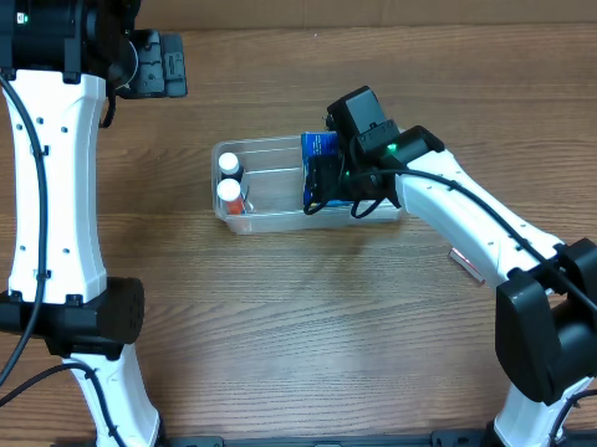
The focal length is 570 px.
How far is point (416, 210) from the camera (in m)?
0.60
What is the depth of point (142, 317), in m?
0.56
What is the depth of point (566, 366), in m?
0.47
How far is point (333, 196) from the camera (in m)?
0.78
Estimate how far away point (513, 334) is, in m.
0.47
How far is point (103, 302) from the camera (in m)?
0.46
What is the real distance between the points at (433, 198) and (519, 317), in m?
0.15
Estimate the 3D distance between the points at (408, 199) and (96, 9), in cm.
34.4
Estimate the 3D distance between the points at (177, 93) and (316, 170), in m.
0.24
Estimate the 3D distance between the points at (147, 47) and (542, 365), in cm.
48.4
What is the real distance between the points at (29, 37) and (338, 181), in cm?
44.6
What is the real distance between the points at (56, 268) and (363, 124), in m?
0.38
